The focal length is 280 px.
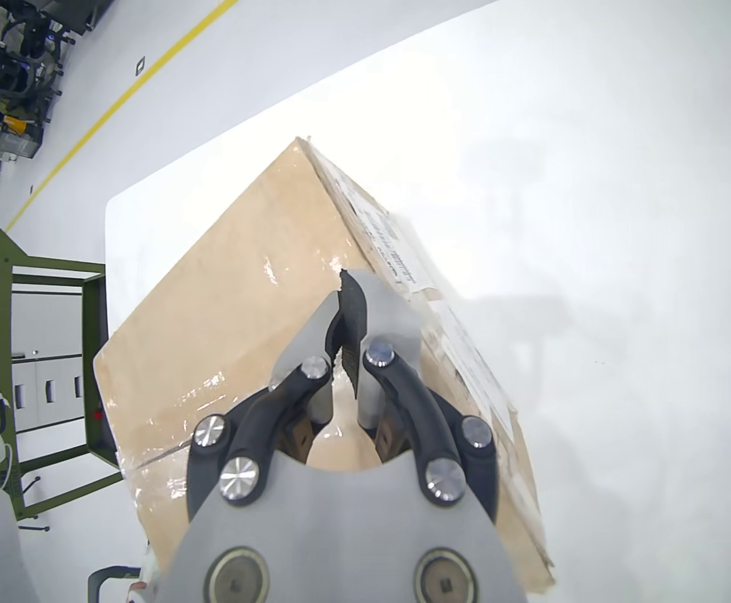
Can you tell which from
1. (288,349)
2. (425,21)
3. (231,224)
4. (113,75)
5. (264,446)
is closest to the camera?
(264,446)

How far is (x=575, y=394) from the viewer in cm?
22.0

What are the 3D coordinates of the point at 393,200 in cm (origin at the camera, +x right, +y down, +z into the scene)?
(4.3, -9.8, 29.6)

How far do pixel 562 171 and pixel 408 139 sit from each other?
0.497 ft

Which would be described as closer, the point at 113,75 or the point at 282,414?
the point at 282,414

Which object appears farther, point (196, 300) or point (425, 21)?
point (425, 21)

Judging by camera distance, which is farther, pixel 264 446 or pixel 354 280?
pixel 354 280

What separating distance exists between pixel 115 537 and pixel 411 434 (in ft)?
9.95

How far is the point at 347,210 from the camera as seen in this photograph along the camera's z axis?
0.17 meters

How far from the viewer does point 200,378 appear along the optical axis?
0.19 m

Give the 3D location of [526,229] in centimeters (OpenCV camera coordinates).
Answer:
(15.6, -5.6, 23.8)

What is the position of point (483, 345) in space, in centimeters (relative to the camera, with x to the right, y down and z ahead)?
(12.4, 5.2, 25.5)

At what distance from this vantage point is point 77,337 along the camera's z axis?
4.728 ft

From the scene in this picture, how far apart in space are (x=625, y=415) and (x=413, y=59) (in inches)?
15.68

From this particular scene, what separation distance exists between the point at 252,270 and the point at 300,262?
1.41 inches

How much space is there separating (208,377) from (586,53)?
0.41 meters

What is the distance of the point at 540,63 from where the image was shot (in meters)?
0.23

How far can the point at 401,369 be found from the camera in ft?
0.27

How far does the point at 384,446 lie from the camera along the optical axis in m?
0.09

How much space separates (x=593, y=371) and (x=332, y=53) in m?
1.44

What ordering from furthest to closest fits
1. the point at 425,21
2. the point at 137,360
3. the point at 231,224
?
the point at 425,21, the point at 137,360, the point at 231,224

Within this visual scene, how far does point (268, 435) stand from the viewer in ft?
0.22

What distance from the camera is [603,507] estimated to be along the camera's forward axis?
0.20 meters
